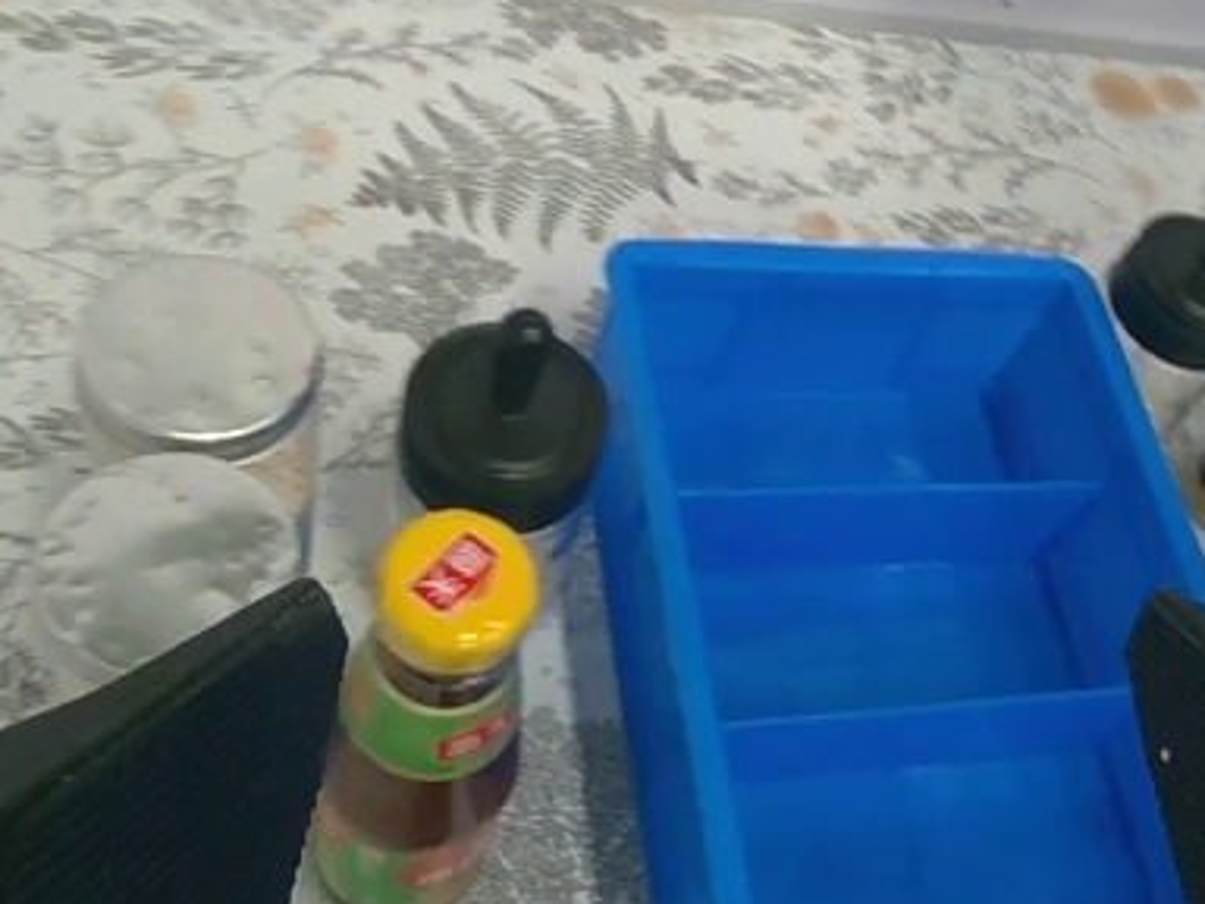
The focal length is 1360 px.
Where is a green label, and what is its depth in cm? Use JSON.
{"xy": [425, 742], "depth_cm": 30.1}
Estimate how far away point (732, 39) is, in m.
0.683
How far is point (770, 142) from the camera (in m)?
0.651
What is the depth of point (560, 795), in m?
0.450
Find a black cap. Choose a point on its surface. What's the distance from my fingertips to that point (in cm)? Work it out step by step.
Where the fingertips would meet: pixel (740, 614), depth ≈ 14.9 cm
Black cap: pixel (500, 444), depth ≈ 38.6 cm
Ahead = object depth - fingertip depth = 38.6 - 14.9 = 23.7 cm
Right of the fingertips ≈ -7.2 cm
Down from the fingertips ≈ -1.9 cm
Distance = √(ahead² + right² + down²) = √(23.7² + (-7.2)² + (-1.9)²) = 24.8 cm
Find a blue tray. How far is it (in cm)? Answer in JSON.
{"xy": [895, 538], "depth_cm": 51.4}
